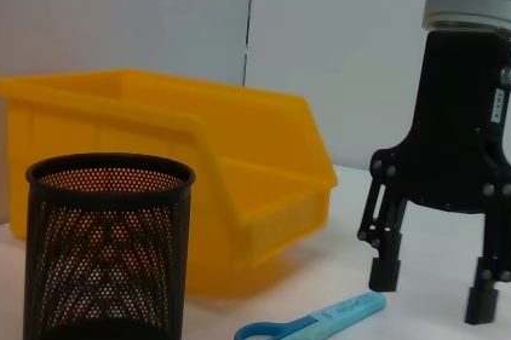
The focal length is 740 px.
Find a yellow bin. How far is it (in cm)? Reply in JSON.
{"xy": [251, 143], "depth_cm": 59.3}
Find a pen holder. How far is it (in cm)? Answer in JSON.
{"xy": [108, 213], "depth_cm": 34.1}
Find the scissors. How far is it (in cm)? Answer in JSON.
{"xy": [305, 333], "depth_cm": 43.2}
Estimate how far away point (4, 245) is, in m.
0.549
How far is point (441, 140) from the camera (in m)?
0.370
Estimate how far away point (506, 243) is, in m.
0.363
